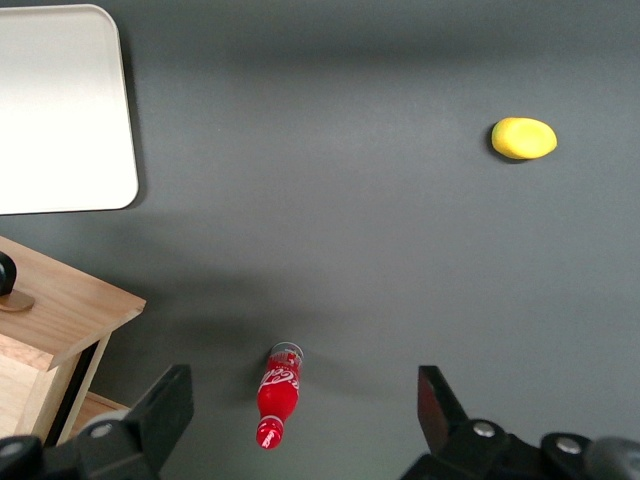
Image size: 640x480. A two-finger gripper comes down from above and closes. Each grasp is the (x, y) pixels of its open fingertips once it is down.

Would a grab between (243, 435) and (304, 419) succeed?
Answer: Yes

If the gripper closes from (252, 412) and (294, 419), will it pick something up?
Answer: Yes

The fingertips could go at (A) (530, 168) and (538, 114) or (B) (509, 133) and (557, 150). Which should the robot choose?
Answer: A

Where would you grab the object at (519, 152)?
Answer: [[515, 166], [525, 113]]

